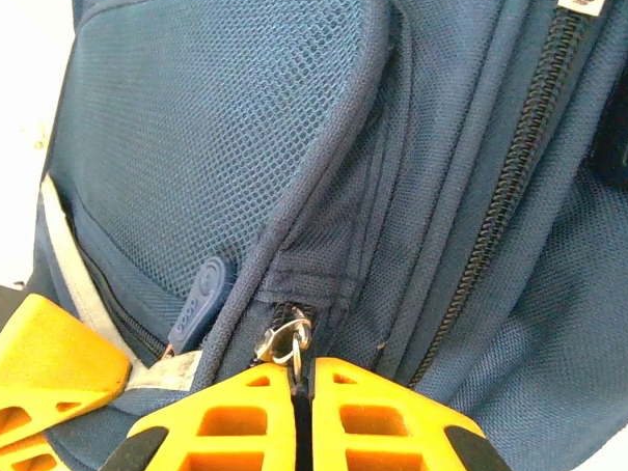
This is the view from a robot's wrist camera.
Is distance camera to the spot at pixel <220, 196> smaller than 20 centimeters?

yes

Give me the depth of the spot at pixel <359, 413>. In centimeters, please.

Along the camera's viewing axis, the spot at pixel <359, 413> is 7.2 centimeters out.

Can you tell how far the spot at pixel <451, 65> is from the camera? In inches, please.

The spot at pixel <451, 65> lies at roughly 3.0 inches from the camera.

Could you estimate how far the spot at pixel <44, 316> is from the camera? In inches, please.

In camera coordinates, the spot at pixel <44, 316> has a depth of 4.7 inches.

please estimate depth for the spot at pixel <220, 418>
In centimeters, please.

The spot at pixel <220, 418> appears at a camera distance of 7.1 centimeters.

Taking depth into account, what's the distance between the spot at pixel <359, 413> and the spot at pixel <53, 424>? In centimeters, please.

The spot at pixel <359, 413> and the spot at pixel <53, 424> are 9.8 centimeters apart.

